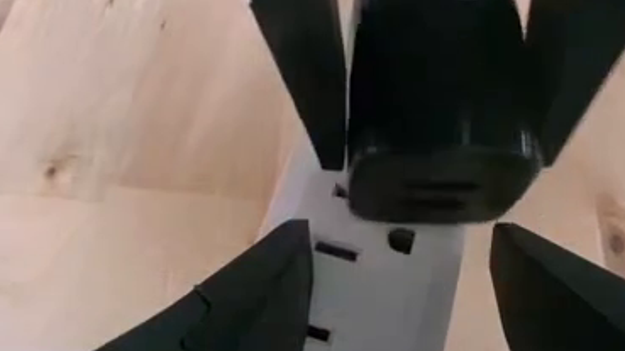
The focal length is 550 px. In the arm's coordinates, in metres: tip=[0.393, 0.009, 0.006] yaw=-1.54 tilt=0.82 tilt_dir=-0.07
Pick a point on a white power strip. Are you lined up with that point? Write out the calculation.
White power strip: at (385, 287)
Going straight down, the gripper lands at: (402, 255)
Gap right in the image ~ -0.003 m
Gap up in the image ~ -0.007 m
Image right, in the arm's axes = (cos(yaw), sin(yaw)) = (cos(-1.54), sin(-1.54)) = (0.031, -1.000)
Image up, in the arm's axes = (-sin(yaw), cos(yaw)) = (1.000, 0.031)
Move = gap right * image right + gap up * image up = -0.003 * (0.031, -1.000) + (-0.007) * (1.000, 0.031) = (-0.007, 0.003) m
Goal = tip + move = (0.393, 0.009) + (-0.007, 0.003) = (0.386, 0.012) m
Length of the move = sqrt((-0.007)**2 + 0.003**2) = 0.008 m
Lined up (within 0.02 m)? 0.008 < 0.02, so yes
